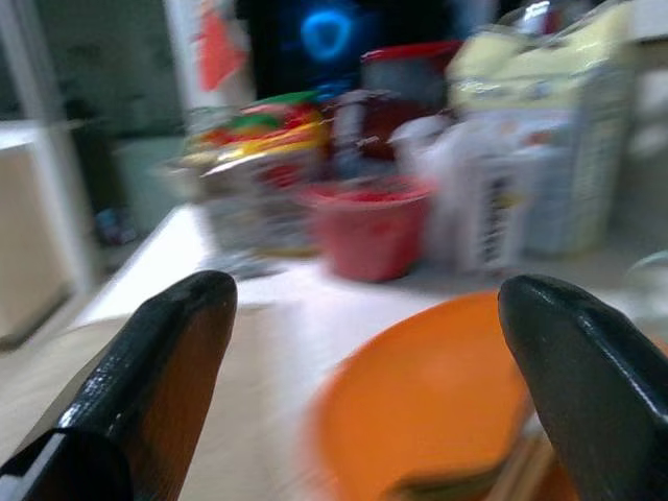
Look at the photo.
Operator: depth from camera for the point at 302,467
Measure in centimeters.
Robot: 21.3
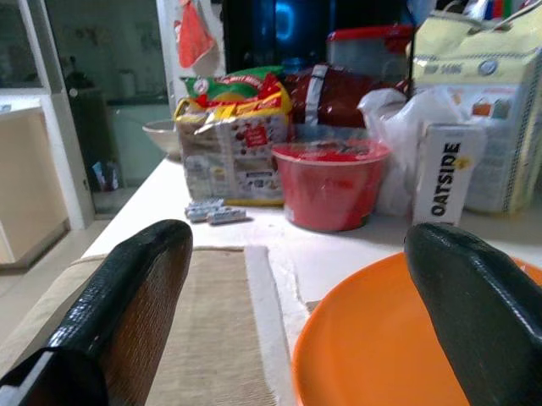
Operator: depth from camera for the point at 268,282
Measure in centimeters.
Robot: 29.9
